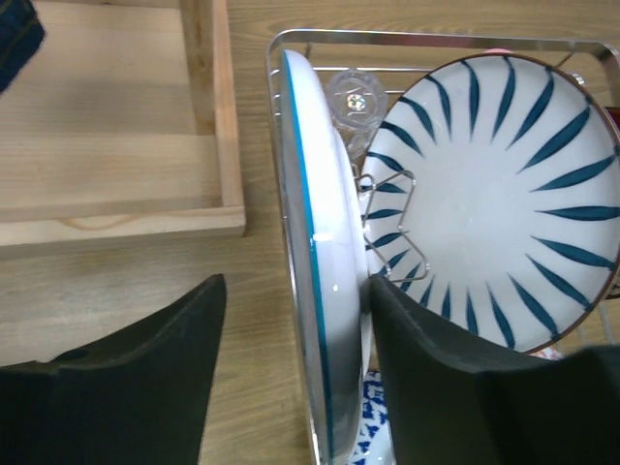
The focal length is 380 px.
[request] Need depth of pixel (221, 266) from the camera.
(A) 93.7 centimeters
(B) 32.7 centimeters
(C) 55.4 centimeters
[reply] B
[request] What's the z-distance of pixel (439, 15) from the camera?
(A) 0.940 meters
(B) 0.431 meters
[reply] B
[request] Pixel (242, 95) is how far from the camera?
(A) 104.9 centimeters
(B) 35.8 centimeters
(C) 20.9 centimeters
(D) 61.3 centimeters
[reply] B
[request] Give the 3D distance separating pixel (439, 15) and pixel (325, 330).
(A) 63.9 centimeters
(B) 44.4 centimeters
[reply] B
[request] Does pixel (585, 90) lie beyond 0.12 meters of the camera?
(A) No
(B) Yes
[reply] B
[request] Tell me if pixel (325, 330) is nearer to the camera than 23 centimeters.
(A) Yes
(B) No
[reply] A
